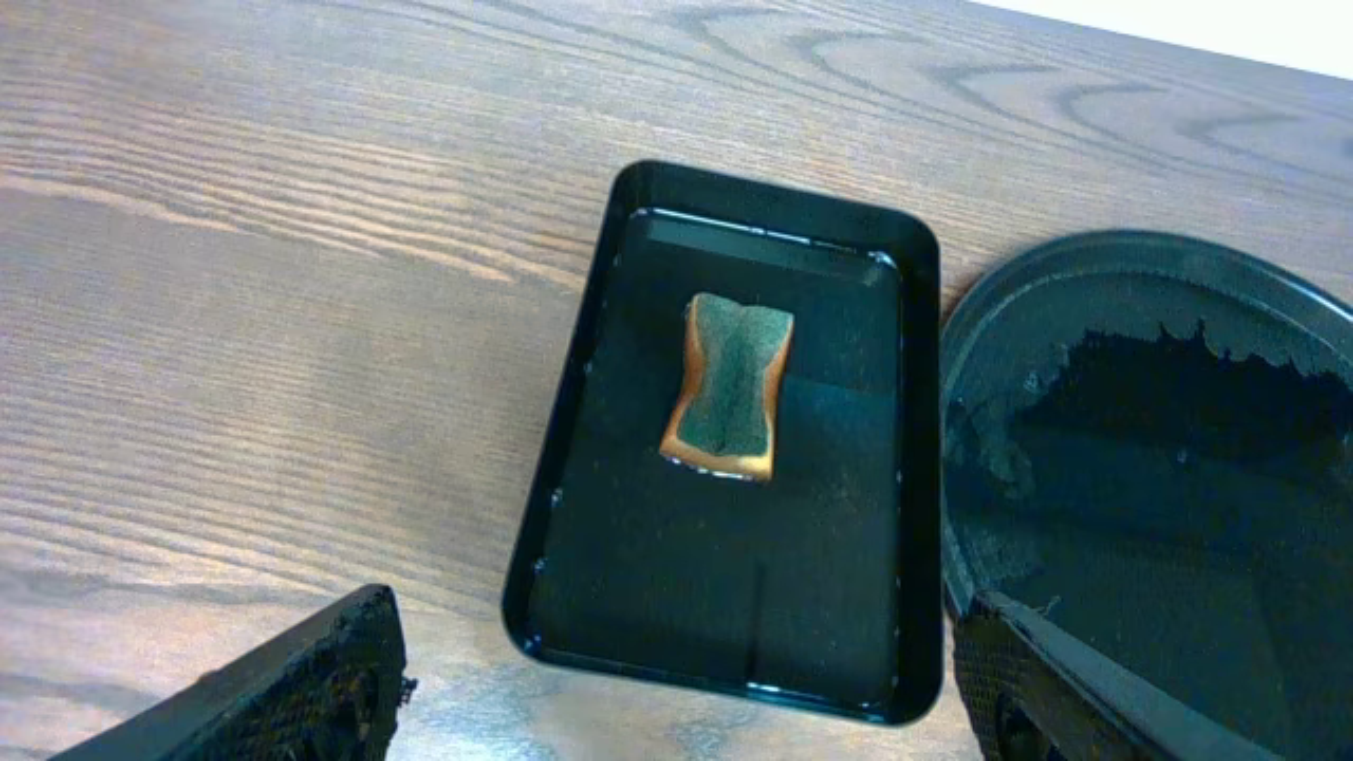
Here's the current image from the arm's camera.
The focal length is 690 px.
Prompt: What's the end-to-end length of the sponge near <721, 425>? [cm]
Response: 8.9 cm

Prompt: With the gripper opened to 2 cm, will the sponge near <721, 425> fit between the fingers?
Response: nope

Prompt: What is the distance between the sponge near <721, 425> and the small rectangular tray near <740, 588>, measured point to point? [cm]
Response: 7.8 cm

